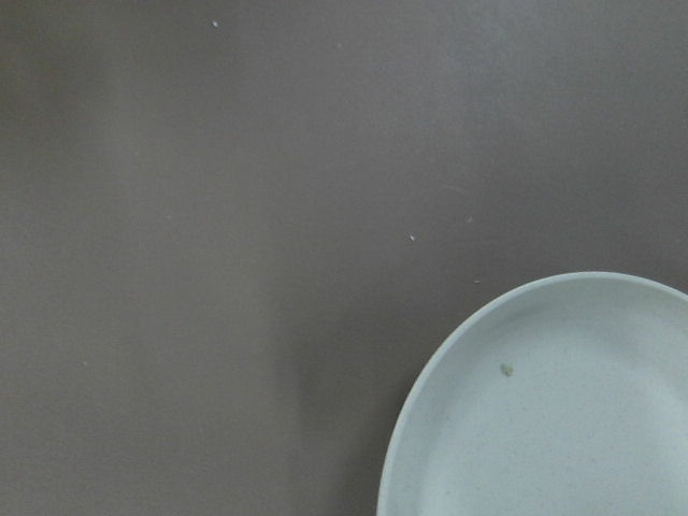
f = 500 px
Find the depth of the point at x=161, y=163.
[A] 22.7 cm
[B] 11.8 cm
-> [A] 22.7 cm
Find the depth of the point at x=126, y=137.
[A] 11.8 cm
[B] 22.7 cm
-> [B] 22.7 cm
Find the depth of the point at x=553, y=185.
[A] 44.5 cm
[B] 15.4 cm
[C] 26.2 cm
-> [C] 26.2 cm
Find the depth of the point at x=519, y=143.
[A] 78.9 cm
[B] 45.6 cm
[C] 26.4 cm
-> [C] 26.4 cm
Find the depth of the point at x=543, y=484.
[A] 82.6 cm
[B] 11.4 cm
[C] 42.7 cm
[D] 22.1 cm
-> [D] 22.1 cm
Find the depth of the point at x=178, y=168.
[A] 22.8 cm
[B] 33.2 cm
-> [A] 22.8 cm
